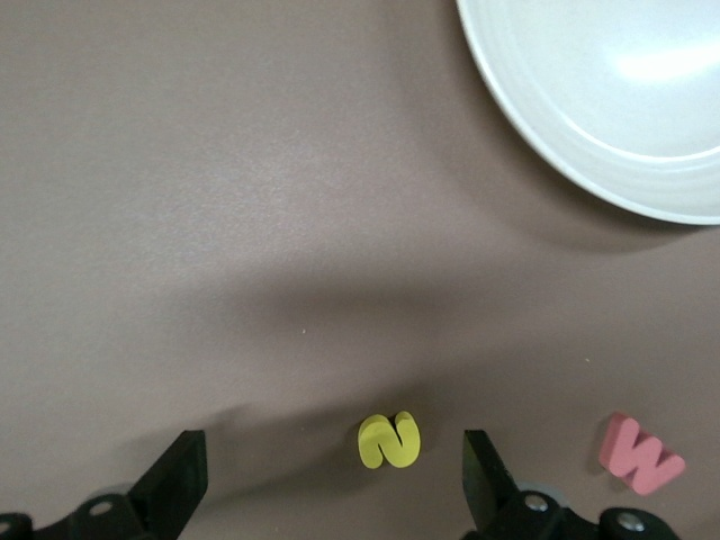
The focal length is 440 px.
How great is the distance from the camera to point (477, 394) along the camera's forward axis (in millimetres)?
182

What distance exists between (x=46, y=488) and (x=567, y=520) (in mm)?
184

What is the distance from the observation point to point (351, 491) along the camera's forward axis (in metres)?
0.179

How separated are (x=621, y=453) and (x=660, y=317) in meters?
0.061

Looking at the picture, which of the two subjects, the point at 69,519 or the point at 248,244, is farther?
the point at 248,244

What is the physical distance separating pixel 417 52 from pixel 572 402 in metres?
0.159

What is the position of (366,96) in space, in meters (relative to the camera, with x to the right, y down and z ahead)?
(0.001, -0.070, 0.171)

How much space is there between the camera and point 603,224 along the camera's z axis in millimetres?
184

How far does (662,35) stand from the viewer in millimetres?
179

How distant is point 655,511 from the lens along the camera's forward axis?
0.193 m

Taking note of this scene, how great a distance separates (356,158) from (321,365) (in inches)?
3.29

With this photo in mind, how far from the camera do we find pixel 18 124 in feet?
0.523

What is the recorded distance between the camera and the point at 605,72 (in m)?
0.177

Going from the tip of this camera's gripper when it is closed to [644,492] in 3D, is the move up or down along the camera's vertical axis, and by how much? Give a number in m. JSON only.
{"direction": "down", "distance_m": 0.030}

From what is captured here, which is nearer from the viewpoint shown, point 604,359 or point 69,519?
point 69,519

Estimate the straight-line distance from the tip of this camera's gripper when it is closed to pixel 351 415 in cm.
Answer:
1.5

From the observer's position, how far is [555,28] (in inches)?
6.83

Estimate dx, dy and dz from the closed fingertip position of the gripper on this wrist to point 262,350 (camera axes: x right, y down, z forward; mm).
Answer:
(-29, -32, 8)

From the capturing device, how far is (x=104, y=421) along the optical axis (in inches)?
6.60

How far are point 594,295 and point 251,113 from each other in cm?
16.0

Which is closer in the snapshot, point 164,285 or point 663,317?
point 164,285

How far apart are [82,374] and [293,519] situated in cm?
10.1

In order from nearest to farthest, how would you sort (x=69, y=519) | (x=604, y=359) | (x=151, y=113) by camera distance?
(x=69, y=519), (x=151, y=113), (x=604, y=359)

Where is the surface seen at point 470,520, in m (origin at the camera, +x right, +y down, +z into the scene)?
(0.046, 0.105, 0.185)

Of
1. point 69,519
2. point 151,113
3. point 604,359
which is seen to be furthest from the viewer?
point 604,359

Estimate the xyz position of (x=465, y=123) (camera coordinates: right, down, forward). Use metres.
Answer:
(0.041, -0.061, 0.176)

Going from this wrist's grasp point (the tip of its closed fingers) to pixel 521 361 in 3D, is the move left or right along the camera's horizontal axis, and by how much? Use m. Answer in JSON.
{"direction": "right", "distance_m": 0.077}
